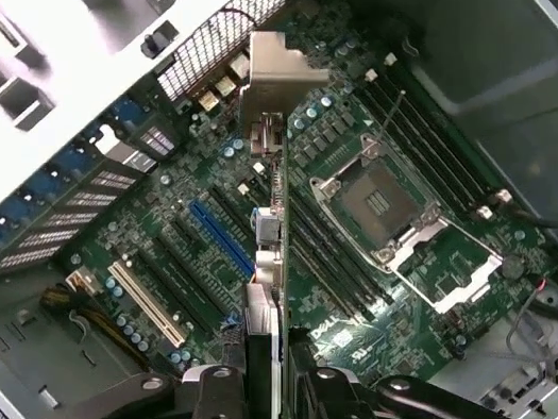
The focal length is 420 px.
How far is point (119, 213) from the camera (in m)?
0.347
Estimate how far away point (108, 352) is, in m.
0.322
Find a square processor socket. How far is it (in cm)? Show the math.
Location: (375, 200)
Edge pixels: (357, 179), (401, 230)
Size in pixels = sqrt((401 - 357)^2 + (230 - 179)^2) = 67 px
True size: about 5.6 cm
Distance from the camera = focal length * true size / size in pixels = 420 * 5.6 / 67 = 35.1 cm
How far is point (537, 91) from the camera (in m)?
0.251
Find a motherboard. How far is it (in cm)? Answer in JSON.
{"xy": [410, 258], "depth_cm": 34.5}
